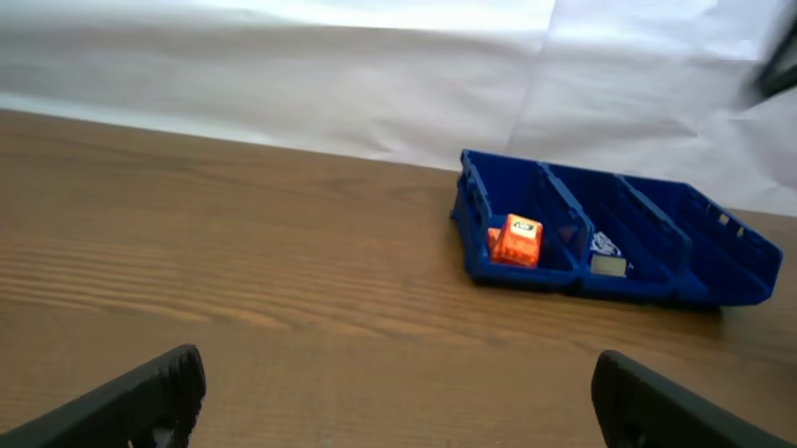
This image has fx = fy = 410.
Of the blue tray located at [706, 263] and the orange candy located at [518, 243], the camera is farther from the blue tray.
